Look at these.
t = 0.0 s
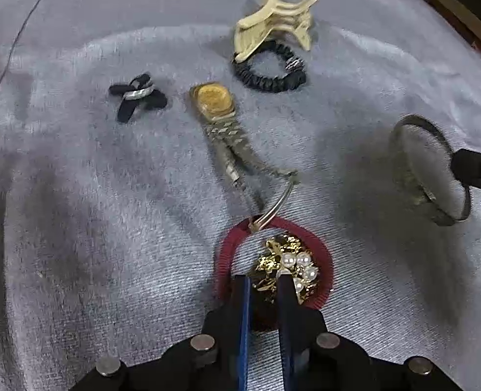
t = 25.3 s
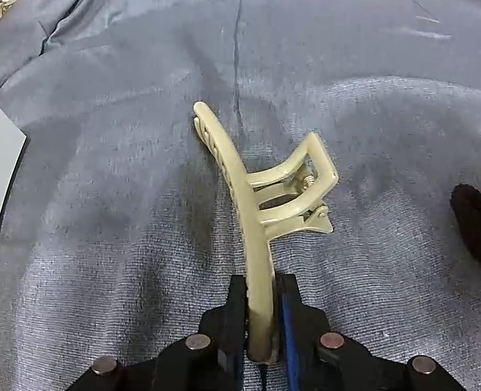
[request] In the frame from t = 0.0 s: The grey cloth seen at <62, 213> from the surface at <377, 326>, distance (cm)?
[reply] 15.9 centimeters.
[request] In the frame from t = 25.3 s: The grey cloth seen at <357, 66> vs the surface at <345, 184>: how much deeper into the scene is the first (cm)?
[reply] 6.3 centimeters.
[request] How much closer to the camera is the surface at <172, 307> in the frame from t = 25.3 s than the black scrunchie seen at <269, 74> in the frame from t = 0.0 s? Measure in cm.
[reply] 7.3 centimeters.
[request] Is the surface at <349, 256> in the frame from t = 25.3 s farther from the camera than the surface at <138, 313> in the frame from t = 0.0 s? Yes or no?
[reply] Yes.
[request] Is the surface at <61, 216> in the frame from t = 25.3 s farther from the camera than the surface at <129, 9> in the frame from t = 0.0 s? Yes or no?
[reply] No.
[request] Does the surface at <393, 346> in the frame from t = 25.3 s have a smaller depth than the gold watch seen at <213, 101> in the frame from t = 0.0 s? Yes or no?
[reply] Yes.
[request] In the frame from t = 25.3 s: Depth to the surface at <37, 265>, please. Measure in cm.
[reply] 14.1 centimeters.
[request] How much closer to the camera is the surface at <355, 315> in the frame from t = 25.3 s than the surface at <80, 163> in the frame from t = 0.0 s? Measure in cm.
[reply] 2.7 centimeters.
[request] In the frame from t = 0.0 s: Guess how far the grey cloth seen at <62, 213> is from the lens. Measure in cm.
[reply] 12.6 centimeters.
